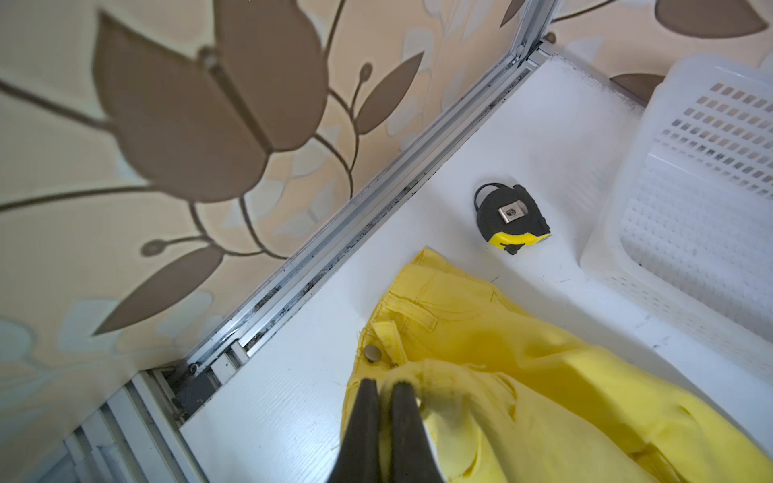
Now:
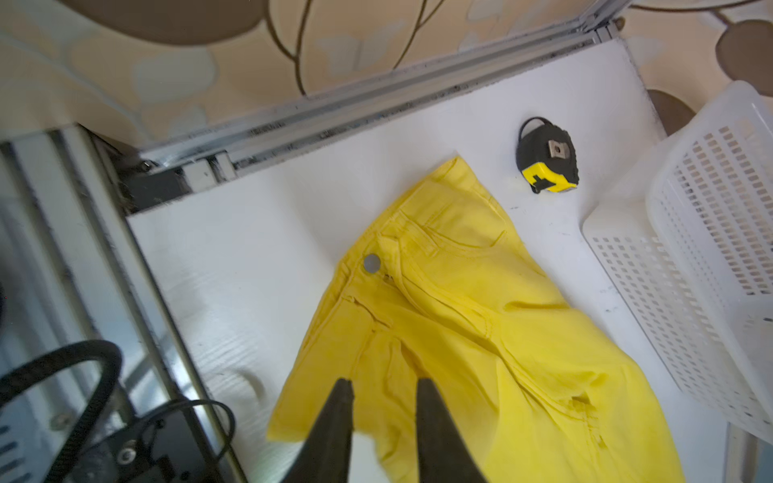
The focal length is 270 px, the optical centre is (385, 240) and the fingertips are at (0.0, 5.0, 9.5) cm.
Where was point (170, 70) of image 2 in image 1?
[180, 313]
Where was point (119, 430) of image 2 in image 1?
out of view
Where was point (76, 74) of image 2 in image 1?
[126, 352]
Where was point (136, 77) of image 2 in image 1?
[161, 331]
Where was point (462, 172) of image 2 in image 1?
[433, 258]
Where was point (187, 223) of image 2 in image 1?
[222, 414]
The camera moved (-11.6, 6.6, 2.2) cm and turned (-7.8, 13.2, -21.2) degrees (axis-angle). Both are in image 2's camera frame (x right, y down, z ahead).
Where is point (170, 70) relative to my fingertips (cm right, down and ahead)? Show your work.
In image 1: (180, 313)
Lens distortion: small
With the camera's turn undone = (180, 313) rotated by (7.8, -13.2, 21.2) degrees = (52, 178)
Shift in x = 52 - 170 = -118 px
Pixels from centre = 52 - 385 = -333 px
Depth = (focal length * move right - pixels from centre * move ahead) / shift = (270 * (-11.6) - (-333) * 2.2) / (-118) = (-3132 - (-732.6)) / (-118) = -2399.4 / (-118) = 20.3 cm
Right of the camera ≈ -16.2 cm
Down from the camera ≈ -12.0 cm
Offset = (right, down, depth) - fingertips = (-16.2, -12.0, 20.3) - (0.0, 5.0, 9.5) = (-16.2, -17.0, 10.8) cm
Between the fingers? no
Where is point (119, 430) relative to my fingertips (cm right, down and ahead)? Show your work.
In image 1: out of view, so can't triangulate
Estimated depth ≈ 19.0 cm
Right of the camera ≈ -18.8 cm
Down from the camera ≈ 12.5 cm
Offset = (right, down, depth) - fingertips = (-18.8, 12.5, 19.0) - (0.0, 5.0, 9.5) = (-18.8, 7.5, 9.5) cm
Between the fingers? no
